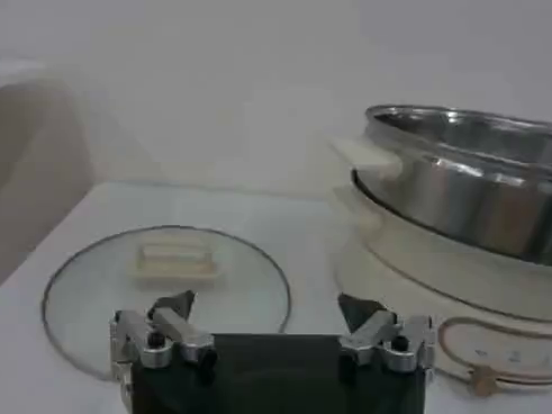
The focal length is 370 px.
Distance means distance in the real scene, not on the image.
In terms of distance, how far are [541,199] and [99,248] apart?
0.49 m

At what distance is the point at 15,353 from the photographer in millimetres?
328

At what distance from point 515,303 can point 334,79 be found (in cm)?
44.8

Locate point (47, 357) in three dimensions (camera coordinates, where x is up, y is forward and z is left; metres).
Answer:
(-0.141, 0.330, 0.214)

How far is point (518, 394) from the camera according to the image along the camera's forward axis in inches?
14.60

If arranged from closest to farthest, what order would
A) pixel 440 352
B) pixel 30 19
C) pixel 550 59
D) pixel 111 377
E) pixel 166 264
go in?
pixel 111 377, pixel 440 352, pixel 166 264, pixel 30 19, pixel 550 59

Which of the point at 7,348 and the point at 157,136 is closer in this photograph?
the point at 7,348

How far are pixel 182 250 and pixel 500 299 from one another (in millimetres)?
317

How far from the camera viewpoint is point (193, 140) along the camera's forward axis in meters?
0.68

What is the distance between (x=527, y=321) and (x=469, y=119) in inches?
11.02

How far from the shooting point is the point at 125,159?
2.269 feet

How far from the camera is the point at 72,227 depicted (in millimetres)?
542

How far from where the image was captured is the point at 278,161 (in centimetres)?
70.5

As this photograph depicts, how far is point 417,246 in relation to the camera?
0.34 m

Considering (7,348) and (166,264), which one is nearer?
(7,348)

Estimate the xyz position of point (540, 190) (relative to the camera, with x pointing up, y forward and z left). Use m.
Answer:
(0.012, 0.273, -0.185)

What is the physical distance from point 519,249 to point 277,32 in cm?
47.8

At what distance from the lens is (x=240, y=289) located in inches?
18.09

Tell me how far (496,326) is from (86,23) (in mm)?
690

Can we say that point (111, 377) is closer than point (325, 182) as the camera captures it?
Yes

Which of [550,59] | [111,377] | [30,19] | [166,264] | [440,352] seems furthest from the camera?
[550,59]

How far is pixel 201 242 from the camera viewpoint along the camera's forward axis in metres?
0.43

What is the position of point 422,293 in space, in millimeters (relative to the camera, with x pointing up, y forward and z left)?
(-81, 358, -137)
